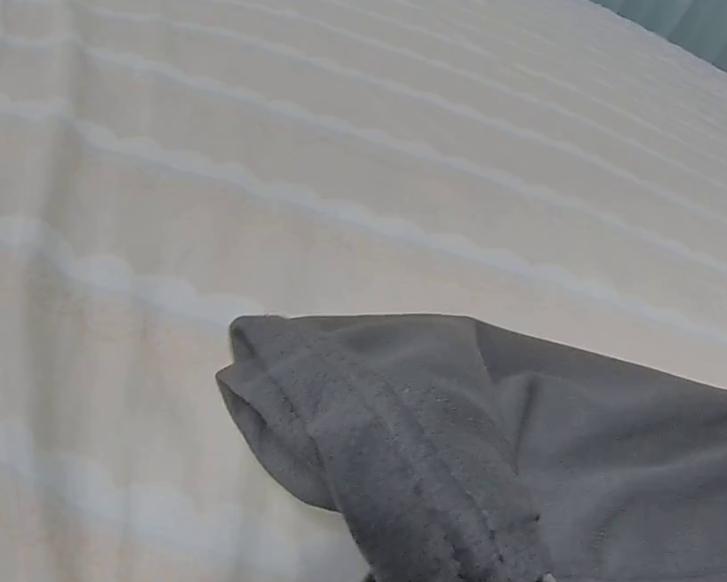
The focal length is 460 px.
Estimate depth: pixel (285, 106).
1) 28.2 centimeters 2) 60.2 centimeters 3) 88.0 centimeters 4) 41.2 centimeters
1
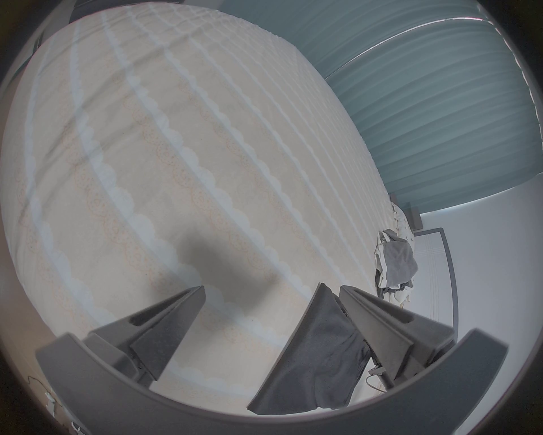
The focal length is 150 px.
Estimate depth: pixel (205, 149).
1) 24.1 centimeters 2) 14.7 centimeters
2
